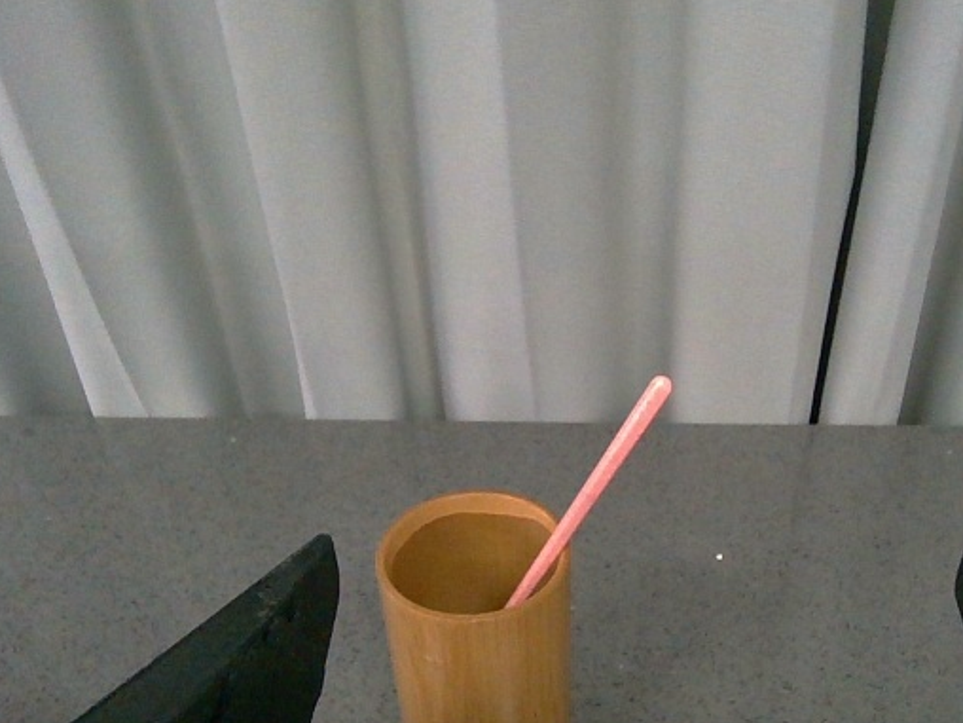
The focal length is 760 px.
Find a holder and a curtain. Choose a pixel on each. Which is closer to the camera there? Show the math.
Holder: pixel (474, 665), depth ≈ 29.5 cm
Curtain: pixel (533, 171), depth ≈ 52.8 cm
Depths: 29.5 < 52.8
Closer: holder
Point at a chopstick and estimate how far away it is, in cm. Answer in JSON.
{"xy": [592, 490], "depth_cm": 29.8}
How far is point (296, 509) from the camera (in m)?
0.549
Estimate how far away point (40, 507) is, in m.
0.554
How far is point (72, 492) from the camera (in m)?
0.569
